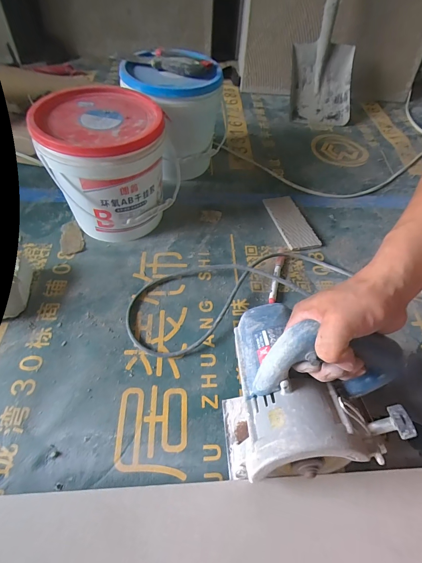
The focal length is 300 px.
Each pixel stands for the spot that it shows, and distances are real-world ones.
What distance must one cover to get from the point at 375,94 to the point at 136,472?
4.202ft

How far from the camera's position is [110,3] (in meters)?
0.89

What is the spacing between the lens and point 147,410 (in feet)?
1.36

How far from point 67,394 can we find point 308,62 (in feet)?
3.50

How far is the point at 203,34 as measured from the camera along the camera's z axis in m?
1.00

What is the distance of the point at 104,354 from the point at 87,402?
7.0 centimetres

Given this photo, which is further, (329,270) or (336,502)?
(329,270)

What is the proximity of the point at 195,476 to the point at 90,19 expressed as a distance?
4.088 feet

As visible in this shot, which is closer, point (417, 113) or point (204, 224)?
point (204, 224)

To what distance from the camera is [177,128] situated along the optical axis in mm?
614

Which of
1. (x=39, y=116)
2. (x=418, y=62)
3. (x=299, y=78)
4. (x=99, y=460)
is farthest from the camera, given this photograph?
(x=418, y=62)

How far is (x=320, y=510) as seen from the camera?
0.32 meters

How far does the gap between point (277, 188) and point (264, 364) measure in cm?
52.6

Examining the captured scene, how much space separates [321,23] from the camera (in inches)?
33.04

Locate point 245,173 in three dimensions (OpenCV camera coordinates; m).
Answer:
(0.089, -0.275, 0.757)

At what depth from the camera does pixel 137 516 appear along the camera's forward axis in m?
0.30

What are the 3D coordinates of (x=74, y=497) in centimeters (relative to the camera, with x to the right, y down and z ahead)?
(-14.4, 22.6, 31.1)

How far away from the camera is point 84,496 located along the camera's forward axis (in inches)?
12.28

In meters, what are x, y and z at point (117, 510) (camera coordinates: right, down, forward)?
(-0.096, 0.236, 0.306)

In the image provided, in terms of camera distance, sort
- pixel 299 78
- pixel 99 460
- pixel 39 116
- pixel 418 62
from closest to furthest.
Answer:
pixel 99 460
pixel 39 116
pixel 299 78
pixel 418 62

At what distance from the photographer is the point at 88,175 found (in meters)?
0.44

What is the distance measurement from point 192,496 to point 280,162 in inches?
29.71
